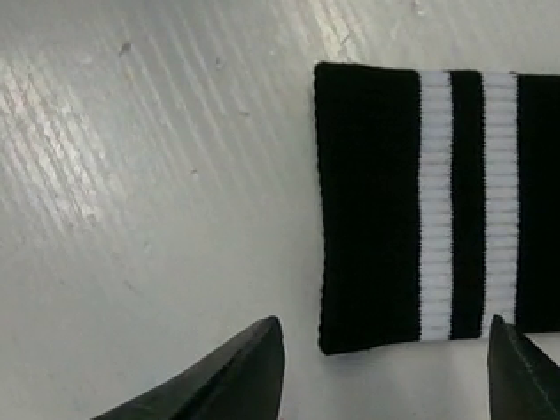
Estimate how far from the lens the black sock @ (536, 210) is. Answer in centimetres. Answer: ~18.6 centimetres
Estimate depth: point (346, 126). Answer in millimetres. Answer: ~185 millimetres
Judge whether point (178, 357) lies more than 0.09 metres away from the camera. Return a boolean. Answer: True
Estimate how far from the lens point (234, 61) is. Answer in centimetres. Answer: ~19.0 centimetres
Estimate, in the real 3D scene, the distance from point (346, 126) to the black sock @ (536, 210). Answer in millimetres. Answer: ~58 millimetres
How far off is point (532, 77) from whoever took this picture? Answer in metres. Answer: ~0.187 metres
